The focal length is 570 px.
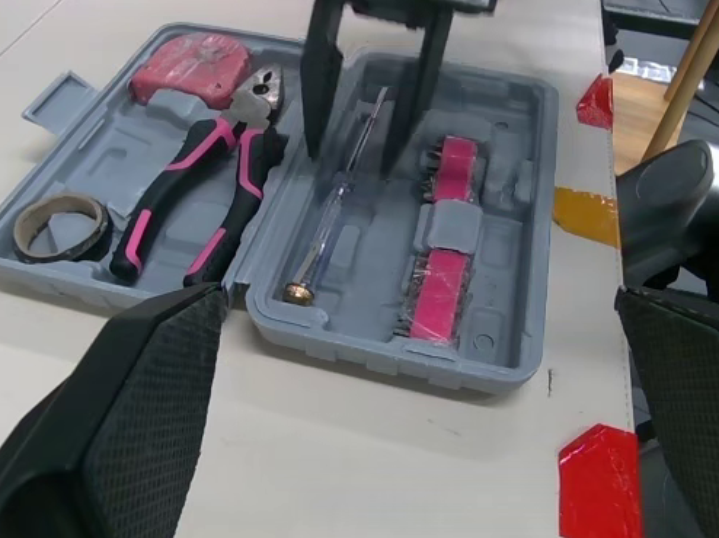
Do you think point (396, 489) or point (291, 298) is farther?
point (291, 298)

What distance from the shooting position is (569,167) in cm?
32.3

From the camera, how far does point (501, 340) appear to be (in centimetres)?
24.0

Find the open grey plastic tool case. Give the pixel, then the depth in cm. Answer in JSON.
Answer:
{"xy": [499, 338], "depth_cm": 24.1}

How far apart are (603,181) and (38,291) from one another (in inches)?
11.69

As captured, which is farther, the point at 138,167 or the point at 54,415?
the point at 138,167

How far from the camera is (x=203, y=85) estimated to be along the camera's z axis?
327 mm

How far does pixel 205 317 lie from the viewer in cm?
9.4

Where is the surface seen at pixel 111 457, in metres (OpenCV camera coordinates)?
(-0.027, 0.020, 0.063)

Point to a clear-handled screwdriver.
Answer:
(323, 229)

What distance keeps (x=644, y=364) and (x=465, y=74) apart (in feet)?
0.905

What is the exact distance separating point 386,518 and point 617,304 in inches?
5.40

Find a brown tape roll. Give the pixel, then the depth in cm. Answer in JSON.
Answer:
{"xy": [90, 243], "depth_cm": 25.7}

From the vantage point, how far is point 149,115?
32.4 cm

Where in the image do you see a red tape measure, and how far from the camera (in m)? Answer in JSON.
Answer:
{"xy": [192, 63], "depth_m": 0.338}

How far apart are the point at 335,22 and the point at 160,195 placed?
0.113 meters

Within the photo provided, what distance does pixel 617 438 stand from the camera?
0.744 feet

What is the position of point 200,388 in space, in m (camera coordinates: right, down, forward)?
(-0.025, 0.019, 0.091)

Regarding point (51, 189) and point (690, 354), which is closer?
point (690, 354)

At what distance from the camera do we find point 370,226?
0.911 feet

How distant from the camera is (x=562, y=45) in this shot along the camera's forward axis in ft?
1.277
